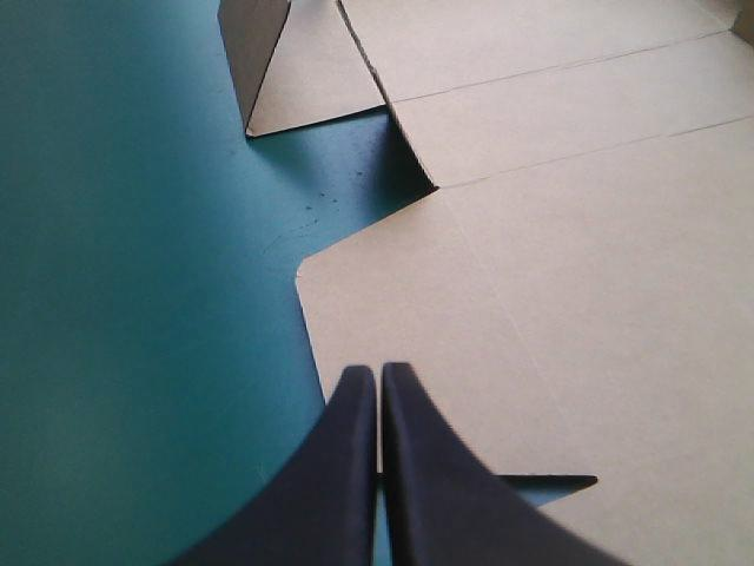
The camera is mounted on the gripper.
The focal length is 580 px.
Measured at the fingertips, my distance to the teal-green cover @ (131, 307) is 23.3 centimetres.
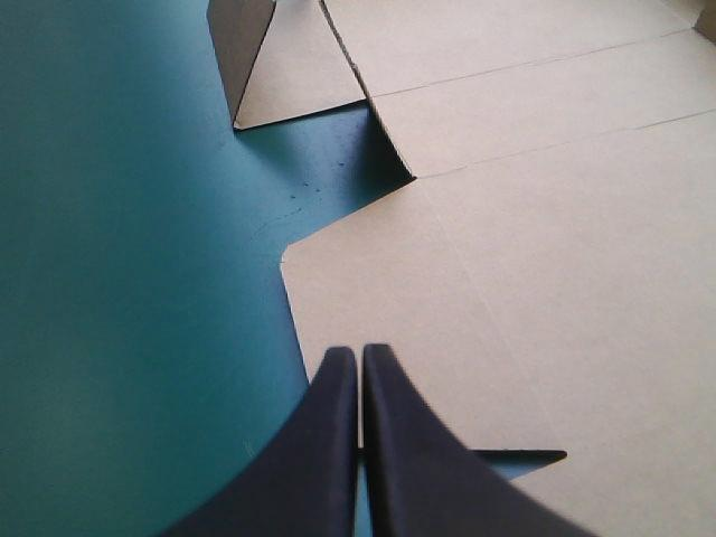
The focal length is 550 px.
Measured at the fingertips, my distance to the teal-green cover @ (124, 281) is 23.8 centimetres.
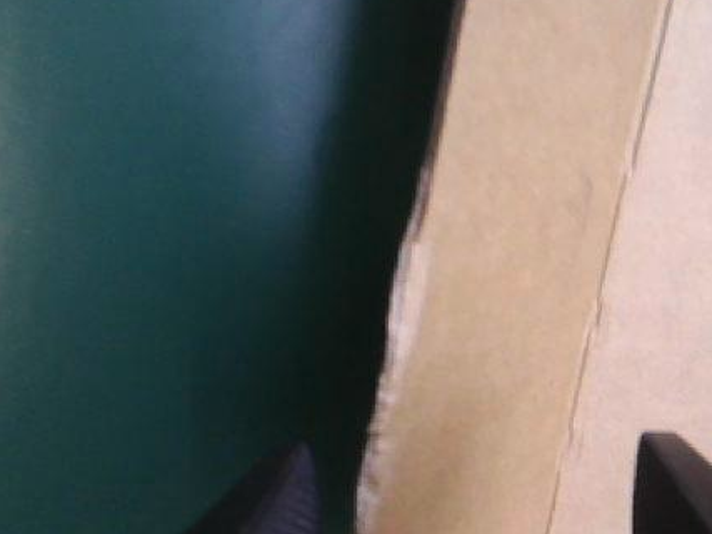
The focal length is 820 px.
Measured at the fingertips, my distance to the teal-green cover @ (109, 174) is 11.0 centimetres.
